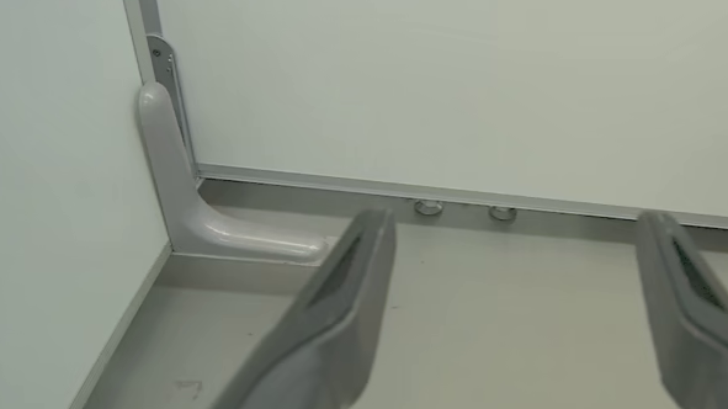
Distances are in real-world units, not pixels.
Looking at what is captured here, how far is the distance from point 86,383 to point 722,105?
0.683 metres

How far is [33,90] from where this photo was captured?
429mm

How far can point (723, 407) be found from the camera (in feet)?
0.213

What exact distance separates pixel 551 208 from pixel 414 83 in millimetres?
246

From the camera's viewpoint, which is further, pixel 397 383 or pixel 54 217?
pixel 397 383

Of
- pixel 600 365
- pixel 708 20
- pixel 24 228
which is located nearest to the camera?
pixel 24 228

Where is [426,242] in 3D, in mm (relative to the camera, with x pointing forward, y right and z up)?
(796, 85, -48)

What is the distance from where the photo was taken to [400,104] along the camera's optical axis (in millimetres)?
680

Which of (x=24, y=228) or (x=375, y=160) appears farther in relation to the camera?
(x=375, y=160)

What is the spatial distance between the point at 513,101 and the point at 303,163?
0.262 meters

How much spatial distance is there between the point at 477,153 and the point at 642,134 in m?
0.198

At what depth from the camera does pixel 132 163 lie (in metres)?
0.569

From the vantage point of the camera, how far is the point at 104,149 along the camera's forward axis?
524 millimetres

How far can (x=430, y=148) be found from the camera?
27.99 inches

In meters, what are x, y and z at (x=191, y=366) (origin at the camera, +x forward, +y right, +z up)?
(0.653, -0.169, -0.163)

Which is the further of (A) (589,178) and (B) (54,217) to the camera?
(A) (589,178)

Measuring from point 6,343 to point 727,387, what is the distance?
460mm

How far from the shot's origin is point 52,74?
44.6cm

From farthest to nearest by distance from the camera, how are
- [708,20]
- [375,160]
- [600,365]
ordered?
[375,160] > [600,365] > [708,20]

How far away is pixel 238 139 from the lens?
29.18 inches

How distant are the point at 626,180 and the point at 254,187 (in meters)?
0.488

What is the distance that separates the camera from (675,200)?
70.5 cm

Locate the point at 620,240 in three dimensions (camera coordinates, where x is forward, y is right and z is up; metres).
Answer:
(0.791, 0.358, -0.051)
